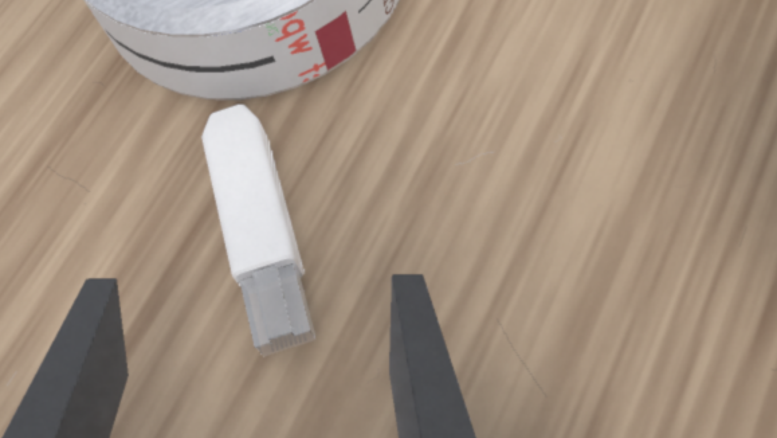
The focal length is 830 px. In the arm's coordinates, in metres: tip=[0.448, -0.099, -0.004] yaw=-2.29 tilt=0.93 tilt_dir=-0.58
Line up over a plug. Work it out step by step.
Plug: at (256, 230)
Where the gripper would land if it went straight down: (294, 371)
Gap right in the image ≈ -0.005 m
Gap up in the image ≈ 0.026 m
Image right, in the arm's axes = (cos(yaw), sin(yaw)) = (cos(-2.29), sin(-2.29)) = (-0.659, -0.752)
Image up, in the arm's axes = (-sin(yaw), cos(yaw)) = (0.752, -0.659)
Move = gap right · image right + gap up · image up = -0.005 · (-0.659, -0.752) + 0.026 · (0.752, -0.659) = (0.023, -0.013) m
New position = tip + move = (0.448, -0.099) + (0.023, -0.013) = (0.471, -0.112) m
Length of the move = √(0.023² + (-0.013)²) = 0.026 m
Lined up before the move (within 0.02 m)? 0.026 ≥ 0.02, so no
